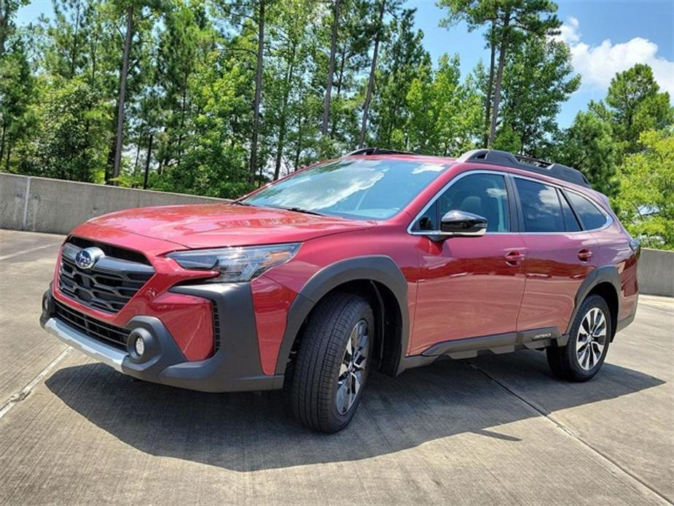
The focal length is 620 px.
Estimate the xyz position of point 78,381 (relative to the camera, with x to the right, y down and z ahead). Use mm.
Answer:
(-1737, 863, 4168)

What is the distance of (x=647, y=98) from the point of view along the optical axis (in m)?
47.5

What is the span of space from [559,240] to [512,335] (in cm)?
97

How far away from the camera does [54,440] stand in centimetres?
322

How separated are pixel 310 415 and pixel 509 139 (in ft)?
129

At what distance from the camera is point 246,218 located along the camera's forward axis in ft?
12.4

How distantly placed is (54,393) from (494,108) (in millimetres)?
35437

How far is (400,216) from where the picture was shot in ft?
13.1

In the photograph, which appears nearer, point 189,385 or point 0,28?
point 189,385

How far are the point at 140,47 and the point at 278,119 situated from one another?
392 inches

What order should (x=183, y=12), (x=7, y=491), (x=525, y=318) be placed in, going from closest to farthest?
(x=7, y=491)
(x=525, y=318)
(x=183, y=12)

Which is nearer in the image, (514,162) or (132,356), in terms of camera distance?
(132,356)

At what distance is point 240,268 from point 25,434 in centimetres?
143

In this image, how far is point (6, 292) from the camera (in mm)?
6844

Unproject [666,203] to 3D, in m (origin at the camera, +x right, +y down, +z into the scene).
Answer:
(18.24, -2.72, 34.38)

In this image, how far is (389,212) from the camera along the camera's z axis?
4078 millimetres

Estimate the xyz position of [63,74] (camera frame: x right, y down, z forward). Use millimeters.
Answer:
(-19155, -12456, 43406)

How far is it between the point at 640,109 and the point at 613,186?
13293 millimetres

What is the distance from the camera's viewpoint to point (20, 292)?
693cm

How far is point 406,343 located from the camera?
3943 mm

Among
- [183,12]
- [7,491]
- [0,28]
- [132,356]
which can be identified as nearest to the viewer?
[7,491]

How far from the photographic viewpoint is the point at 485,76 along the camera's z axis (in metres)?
46.3

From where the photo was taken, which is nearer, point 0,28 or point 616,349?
point 616,349
